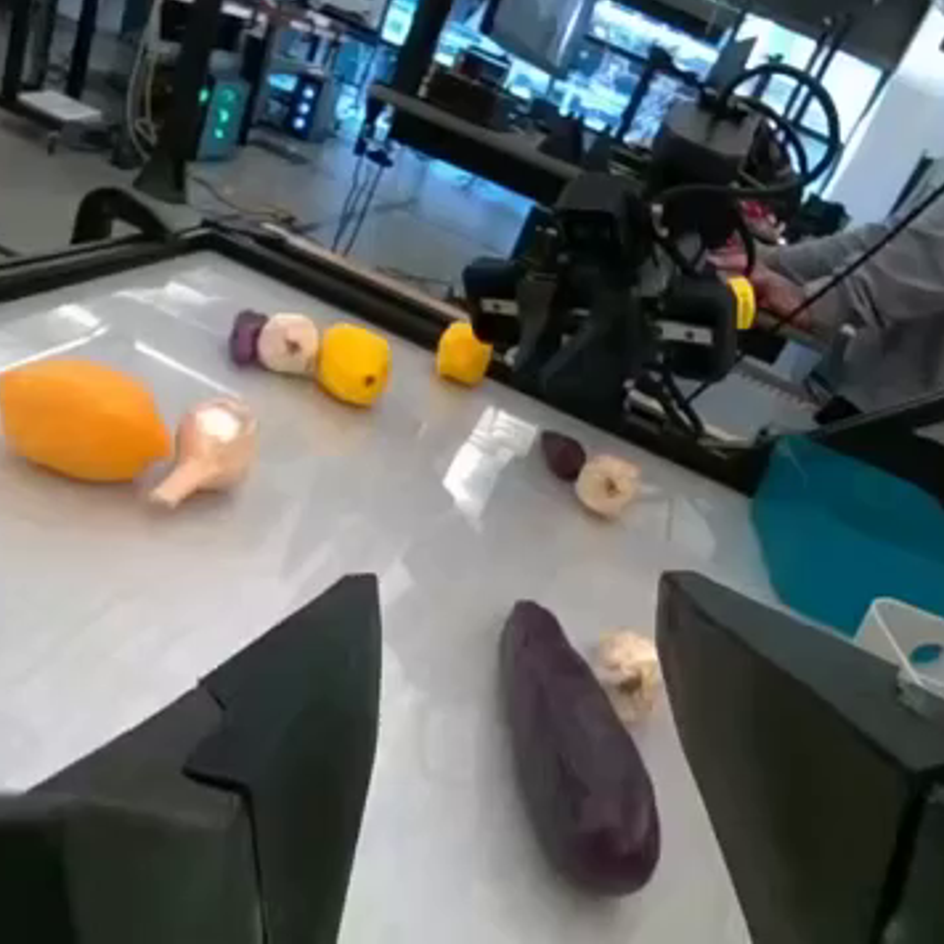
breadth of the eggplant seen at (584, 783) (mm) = 42
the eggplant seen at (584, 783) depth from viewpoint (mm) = 284
